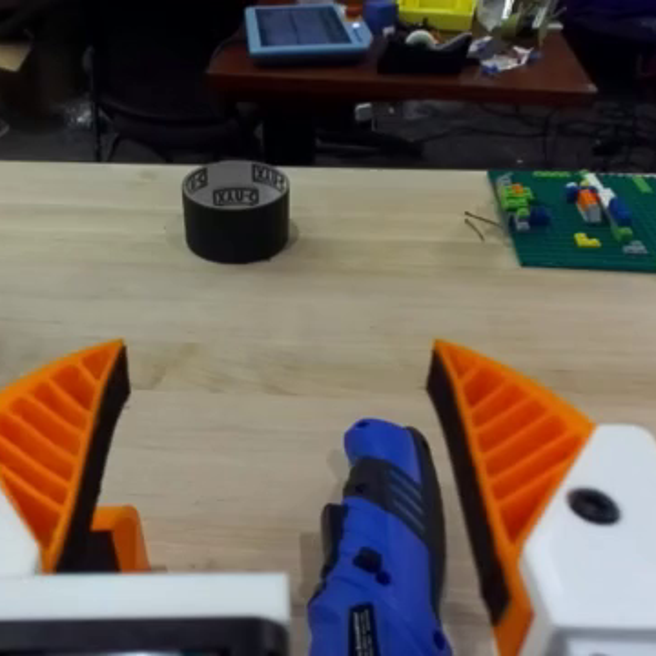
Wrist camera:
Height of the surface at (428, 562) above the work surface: 3 centimeters
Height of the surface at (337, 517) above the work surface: 3 centimeters
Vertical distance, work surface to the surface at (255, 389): 0 centimeters
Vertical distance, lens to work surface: 29 centimeters
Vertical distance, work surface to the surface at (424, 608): 4 centimeters
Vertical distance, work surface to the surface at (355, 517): 3 centimeters
